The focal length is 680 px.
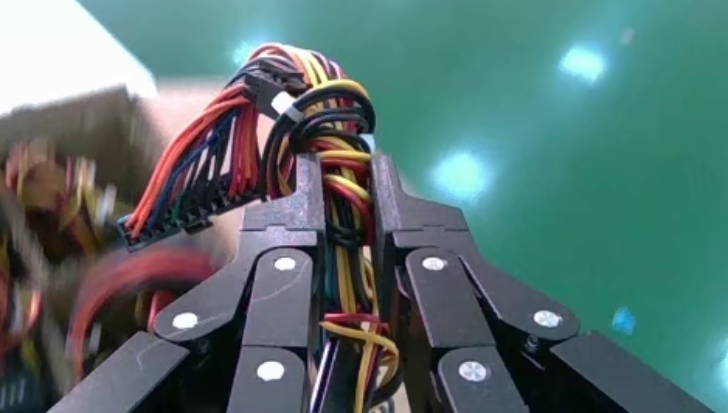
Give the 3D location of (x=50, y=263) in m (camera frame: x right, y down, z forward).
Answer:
(-0.161, 0.029, 0.334)

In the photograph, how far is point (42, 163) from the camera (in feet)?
1.036

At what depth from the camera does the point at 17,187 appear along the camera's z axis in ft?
1.055

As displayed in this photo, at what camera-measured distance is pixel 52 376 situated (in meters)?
0.291

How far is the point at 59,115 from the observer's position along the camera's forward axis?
35.9 centimetres

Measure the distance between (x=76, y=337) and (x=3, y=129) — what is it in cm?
13.0

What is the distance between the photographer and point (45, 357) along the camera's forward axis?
0.293 metres

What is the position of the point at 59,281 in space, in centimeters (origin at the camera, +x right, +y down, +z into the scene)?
(-14.1, 3.5, 30.3)

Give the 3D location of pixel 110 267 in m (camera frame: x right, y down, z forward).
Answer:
(-0.113, 0.027, 0.295)

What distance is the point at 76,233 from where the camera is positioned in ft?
1.068

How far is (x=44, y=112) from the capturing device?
0.354m

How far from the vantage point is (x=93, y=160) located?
0.384m

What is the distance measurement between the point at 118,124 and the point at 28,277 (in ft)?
0.365

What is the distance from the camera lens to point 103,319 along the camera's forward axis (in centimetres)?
29.8
